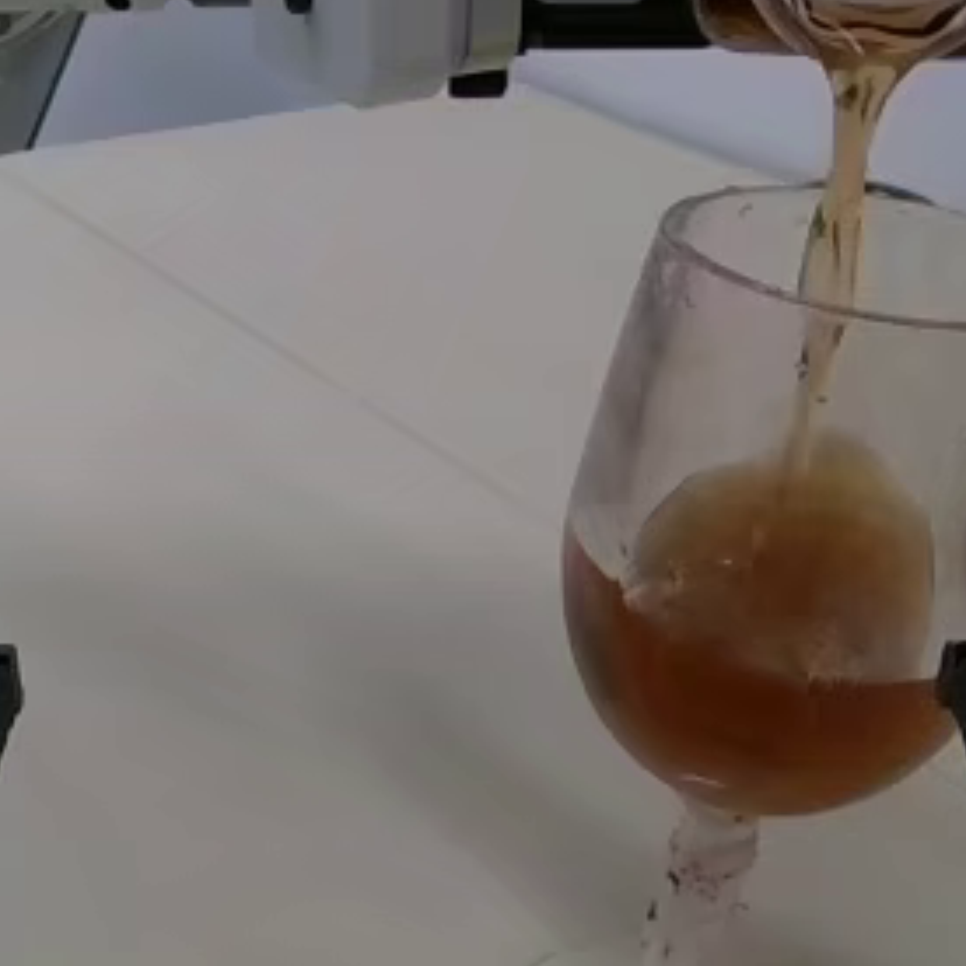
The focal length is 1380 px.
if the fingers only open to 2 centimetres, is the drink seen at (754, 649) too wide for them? yes
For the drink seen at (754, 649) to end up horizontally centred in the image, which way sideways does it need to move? left
